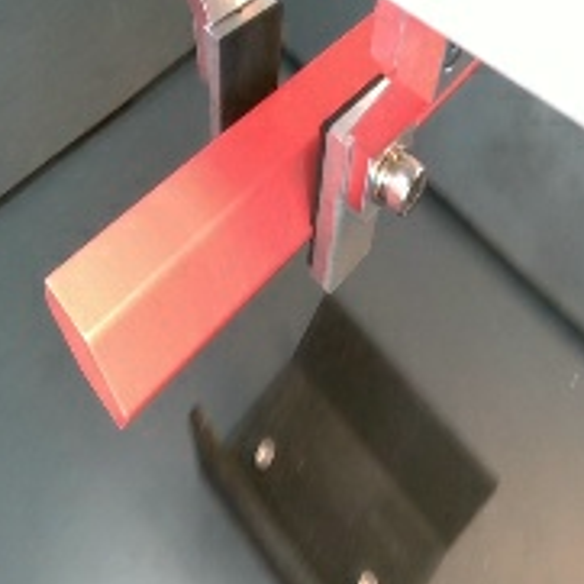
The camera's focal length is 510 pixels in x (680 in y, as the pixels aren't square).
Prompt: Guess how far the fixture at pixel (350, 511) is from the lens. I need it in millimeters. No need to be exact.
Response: 282 mm.

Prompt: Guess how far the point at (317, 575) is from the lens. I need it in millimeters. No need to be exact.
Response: 266 mm.

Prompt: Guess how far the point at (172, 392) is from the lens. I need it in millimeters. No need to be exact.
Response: 306 mm.

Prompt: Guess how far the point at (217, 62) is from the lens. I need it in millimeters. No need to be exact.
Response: 136 mm.

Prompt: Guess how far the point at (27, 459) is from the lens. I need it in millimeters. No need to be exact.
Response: 282 mm.

